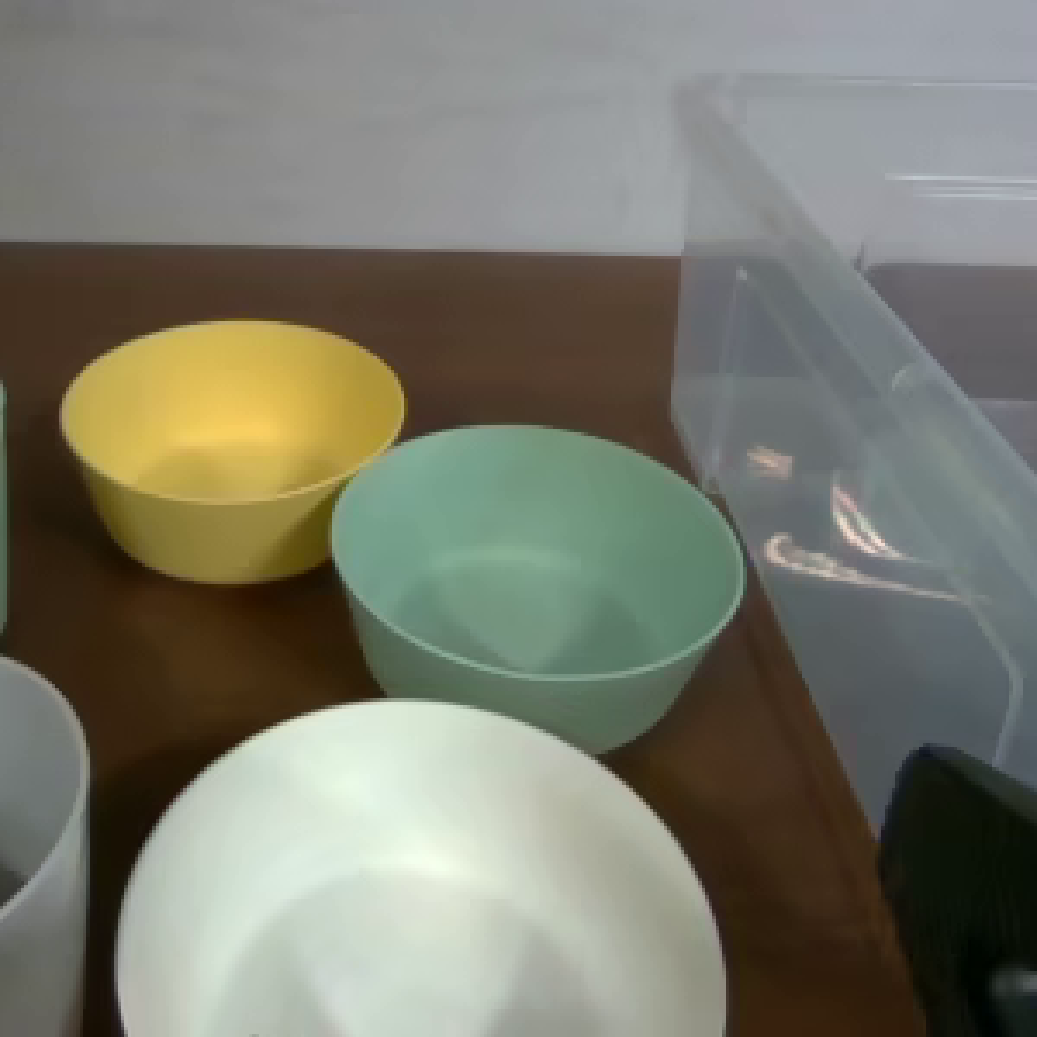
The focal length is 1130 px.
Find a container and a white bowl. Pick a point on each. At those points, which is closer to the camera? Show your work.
Container: at (540, 558), depth ≈ 38.9 cm
White bowl: at (409, 879), depth ≈ 27.4 cm
Depths: 27.4 < 38.9
Closer to the camera: white bowl
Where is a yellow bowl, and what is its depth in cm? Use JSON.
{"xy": [226, 416], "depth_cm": 44.6}
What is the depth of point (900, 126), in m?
0.433
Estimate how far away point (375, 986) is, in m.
0.257
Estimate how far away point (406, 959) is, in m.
0.262
